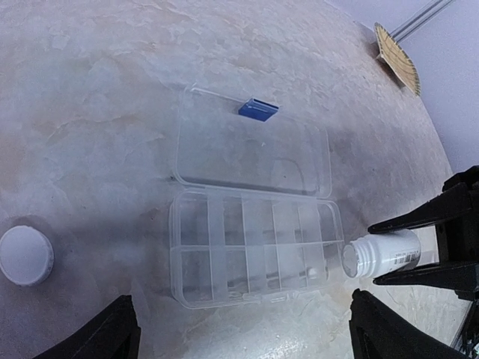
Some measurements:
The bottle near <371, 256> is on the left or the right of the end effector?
Right.
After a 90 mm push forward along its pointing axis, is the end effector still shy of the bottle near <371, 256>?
No.
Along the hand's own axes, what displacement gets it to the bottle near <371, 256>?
8.6 cm right / 2.7 cm down / 5.6 cm forward.
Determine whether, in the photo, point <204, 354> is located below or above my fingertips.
Below.
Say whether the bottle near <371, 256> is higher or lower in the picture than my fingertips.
Higher.
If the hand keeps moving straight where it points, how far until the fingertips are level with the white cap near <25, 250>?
~0.8 cm.
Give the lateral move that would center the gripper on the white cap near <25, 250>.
10.3 cm left.
